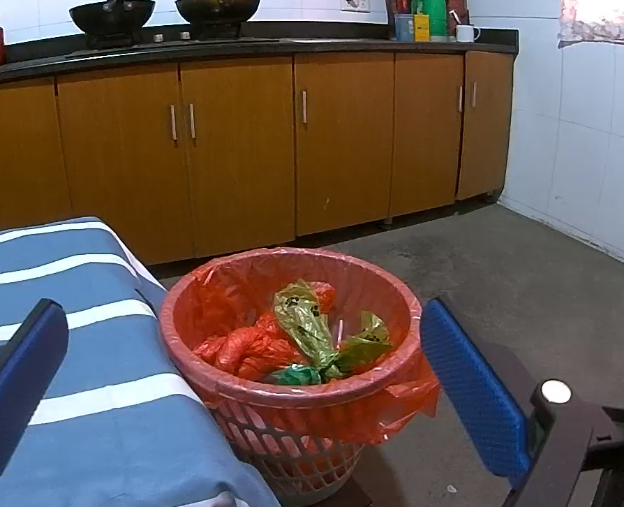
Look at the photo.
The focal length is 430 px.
Operator: What is the distance between point (399,287) and point (290,125), measured point to point?
A: 72 inches
B: 133 inches
C: 39 inches
Robot: C
Operator: What's the extra depth of point (447,108) beyond point (399,287)?
A: 65 inches
B: 45 inches
Robot: B
Operator: please estimate depth for point (290,125)
A: 54 inches
B: 30 inches
C: 96 inches
Robot: A
